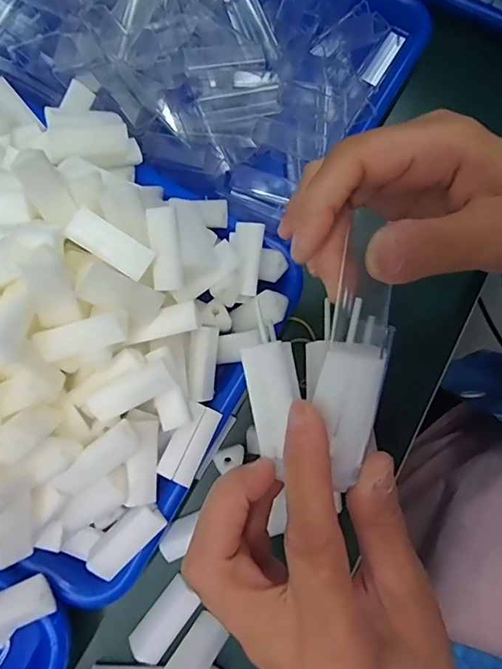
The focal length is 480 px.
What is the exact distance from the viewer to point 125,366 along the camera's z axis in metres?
0.265

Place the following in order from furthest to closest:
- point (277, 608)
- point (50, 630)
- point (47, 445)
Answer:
point (50, 630)
point (47, 445)
point (277, 608)

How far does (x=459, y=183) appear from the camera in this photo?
0.178 meters

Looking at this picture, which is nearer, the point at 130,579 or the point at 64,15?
the point at 130,579

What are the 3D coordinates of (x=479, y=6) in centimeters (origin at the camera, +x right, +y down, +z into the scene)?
(18.1, -26.0, 35.7)

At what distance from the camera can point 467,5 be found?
360 millimetres

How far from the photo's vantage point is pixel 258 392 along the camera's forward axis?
0.198 meters

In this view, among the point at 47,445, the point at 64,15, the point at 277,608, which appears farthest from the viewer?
the point at 64,15

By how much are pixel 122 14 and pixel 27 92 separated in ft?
0.293

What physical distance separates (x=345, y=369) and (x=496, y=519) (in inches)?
7.17

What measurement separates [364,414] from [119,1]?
1.101 ft

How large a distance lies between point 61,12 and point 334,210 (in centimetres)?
29.9

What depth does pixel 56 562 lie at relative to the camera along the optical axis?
11.45 inches

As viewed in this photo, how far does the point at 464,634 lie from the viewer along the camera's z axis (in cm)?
25.5

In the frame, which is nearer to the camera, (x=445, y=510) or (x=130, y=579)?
(x=130, y=579)

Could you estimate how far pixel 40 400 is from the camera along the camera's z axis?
9.47 inches

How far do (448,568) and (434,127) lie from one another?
9.69 inches

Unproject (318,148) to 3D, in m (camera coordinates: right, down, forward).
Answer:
(0.047, -0.132, 0.326)

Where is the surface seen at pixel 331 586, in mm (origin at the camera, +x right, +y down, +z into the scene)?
(26, 80, 161)

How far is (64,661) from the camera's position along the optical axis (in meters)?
0.274

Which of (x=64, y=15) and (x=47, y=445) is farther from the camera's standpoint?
(x=64, y=15)

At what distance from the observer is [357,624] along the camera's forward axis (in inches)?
6.42

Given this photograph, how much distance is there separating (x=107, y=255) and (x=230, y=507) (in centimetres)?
13.9
